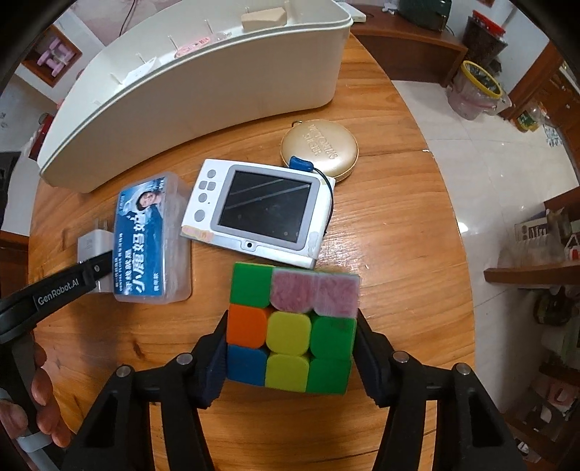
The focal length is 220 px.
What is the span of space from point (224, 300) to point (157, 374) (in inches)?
3.07

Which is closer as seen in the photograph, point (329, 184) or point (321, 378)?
point (321, 378)

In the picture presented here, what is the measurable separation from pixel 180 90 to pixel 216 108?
3.4cm

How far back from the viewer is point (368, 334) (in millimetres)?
92

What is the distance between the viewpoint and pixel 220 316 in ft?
0.466

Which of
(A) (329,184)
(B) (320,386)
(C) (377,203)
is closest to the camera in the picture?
(B) (320,386)

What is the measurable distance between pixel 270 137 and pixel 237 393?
19.1 centimetres

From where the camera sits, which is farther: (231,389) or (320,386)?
(231,389)

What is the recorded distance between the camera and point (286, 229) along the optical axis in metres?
0.119

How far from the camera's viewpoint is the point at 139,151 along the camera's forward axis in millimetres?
143

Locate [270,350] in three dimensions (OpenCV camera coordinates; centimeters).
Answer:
(-1.0, 4.1, 9.1)

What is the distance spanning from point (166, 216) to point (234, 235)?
0.047 metres

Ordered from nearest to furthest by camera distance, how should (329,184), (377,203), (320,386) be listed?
(320,386), (329,184), (377,203)

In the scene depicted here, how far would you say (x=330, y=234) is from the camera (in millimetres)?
141

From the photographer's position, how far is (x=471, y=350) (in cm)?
12.0

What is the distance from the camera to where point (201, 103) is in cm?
11.6

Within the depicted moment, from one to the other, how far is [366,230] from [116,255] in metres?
0.174

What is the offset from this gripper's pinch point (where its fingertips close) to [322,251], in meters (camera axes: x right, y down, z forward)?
(0.017, -0.040, 0.011)

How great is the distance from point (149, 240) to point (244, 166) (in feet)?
0.248

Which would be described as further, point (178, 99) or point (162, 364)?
point (162, 364)

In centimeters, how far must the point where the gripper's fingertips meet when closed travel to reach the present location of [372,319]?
4.9

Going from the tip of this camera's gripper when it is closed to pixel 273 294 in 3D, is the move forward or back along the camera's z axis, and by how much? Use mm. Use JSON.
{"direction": "back", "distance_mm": 40}

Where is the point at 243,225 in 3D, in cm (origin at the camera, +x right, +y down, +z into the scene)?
(-2.8, -1.7, 12.2)

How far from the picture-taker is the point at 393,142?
14.4 cm

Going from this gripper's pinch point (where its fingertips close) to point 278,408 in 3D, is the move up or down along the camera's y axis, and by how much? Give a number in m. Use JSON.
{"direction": "down", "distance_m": 0.071}

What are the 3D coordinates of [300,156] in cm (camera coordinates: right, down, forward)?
(0.4, -6.3, 13.0)

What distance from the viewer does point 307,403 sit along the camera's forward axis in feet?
0.427
